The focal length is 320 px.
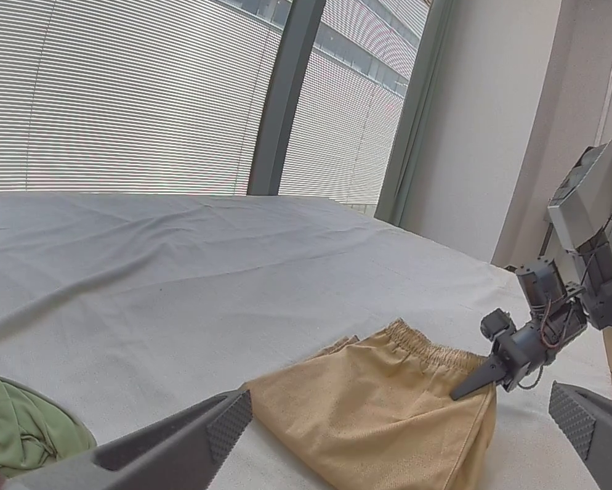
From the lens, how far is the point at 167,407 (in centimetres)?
33.4

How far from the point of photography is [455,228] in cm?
203.5

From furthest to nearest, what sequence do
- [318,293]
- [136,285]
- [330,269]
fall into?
[330,269], [318,293], [136,285]

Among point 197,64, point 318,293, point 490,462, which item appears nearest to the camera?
point 490,462

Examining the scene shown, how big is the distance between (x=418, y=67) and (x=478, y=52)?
0.437 metres

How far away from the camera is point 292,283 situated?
2.277 feet

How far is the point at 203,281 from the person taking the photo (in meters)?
0.622

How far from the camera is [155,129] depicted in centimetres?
120.4

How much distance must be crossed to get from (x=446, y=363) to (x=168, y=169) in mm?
1279

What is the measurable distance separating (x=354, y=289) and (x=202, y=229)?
1.502 feet

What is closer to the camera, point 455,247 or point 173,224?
point 173,224

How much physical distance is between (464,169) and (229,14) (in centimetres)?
167.6

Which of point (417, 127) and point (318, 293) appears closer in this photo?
point (318, 293)

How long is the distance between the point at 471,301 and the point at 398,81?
6.035 ft

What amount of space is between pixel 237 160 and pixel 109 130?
23.85 inches

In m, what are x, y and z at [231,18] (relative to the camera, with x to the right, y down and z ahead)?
(-0.372, -0.954, 1.219)

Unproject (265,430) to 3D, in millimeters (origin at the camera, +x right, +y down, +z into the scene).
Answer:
(-52, 200, 328)

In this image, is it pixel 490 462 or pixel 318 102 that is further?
pixel 318 102

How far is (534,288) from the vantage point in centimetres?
32.7

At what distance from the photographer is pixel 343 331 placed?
1.778 feet

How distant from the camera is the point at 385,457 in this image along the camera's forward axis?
27.3 cm

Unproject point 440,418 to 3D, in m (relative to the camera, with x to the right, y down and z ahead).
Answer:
(0.141, 0.198, 0.310)

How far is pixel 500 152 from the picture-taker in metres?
1.767
